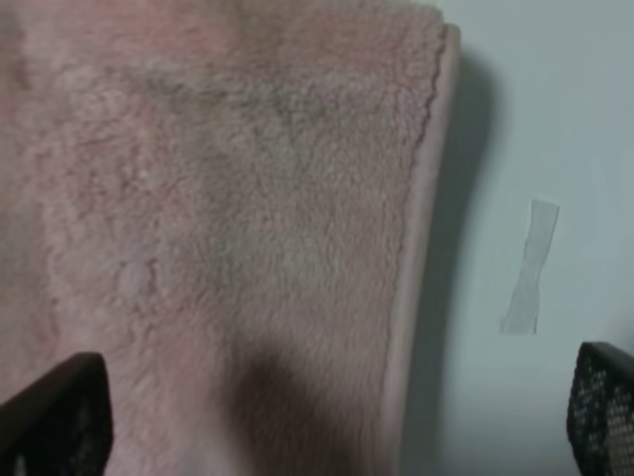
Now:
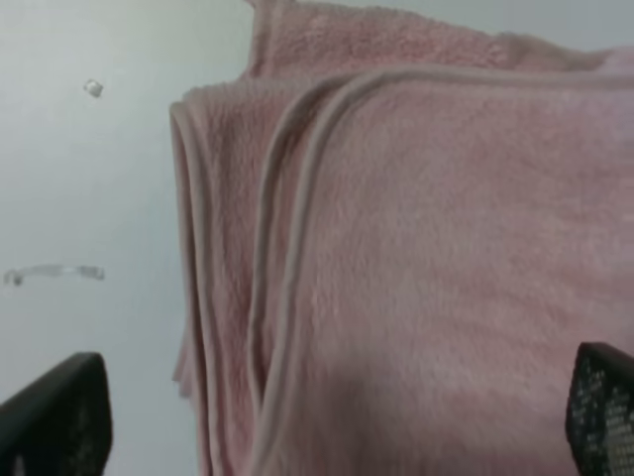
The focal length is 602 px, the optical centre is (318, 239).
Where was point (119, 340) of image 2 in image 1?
out of view
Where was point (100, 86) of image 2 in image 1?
out of view
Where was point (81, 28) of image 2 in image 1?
out of view
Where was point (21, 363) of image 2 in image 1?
out of view
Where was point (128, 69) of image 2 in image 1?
out of view
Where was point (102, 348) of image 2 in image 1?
out of view
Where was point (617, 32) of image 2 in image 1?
out of view
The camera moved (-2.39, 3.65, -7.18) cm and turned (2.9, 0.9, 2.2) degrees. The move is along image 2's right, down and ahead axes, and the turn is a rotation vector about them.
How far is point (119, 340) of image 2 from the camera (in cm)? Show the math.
In image 1: out of view, so can't triangulate
Depth by eye: about 25.6 cm
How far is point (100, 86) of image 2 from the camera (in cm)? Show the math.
In image 1: out of view, so can't triangulate
Depth by eye: about 25.0 cm
